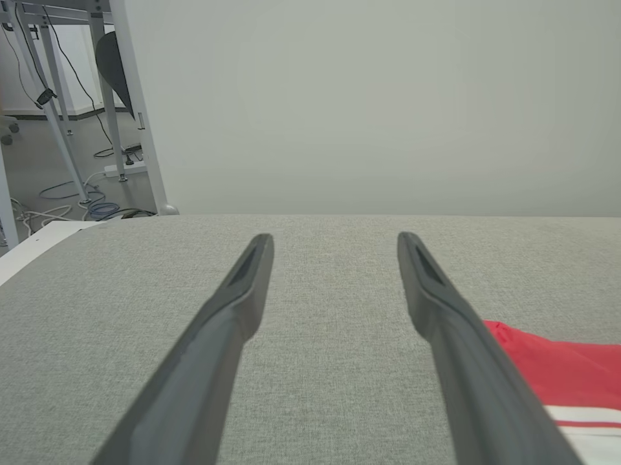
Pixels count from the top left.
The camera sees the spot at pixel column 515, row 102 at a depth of 58.1 centimeters.
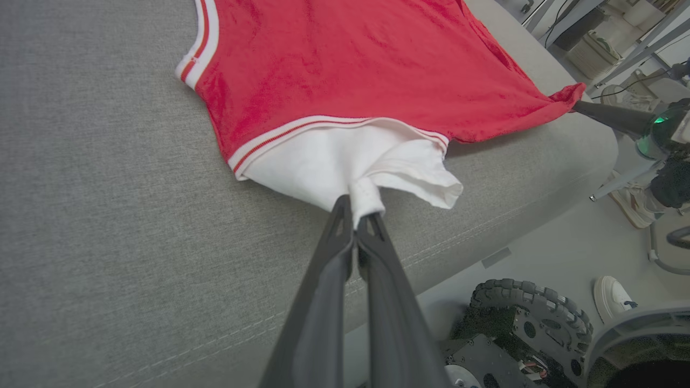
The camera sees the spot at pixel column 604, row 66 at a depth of 175.1 centimeters.
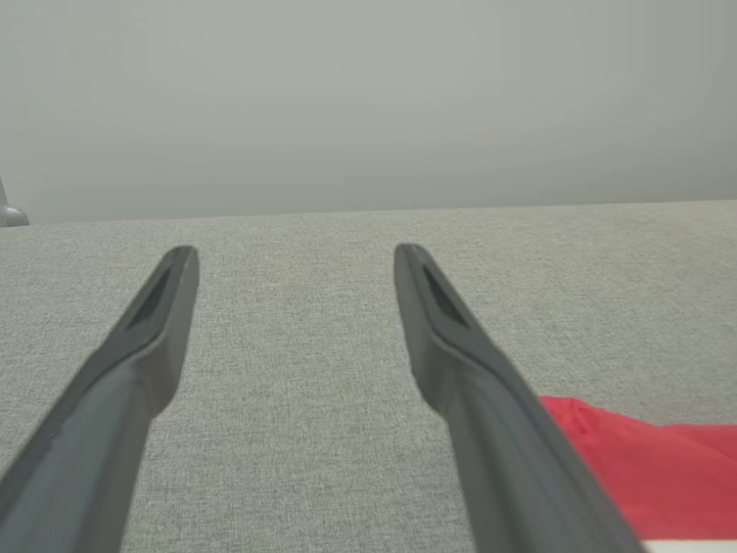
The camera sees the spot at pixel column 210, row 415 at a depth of 25.8 centimeters.
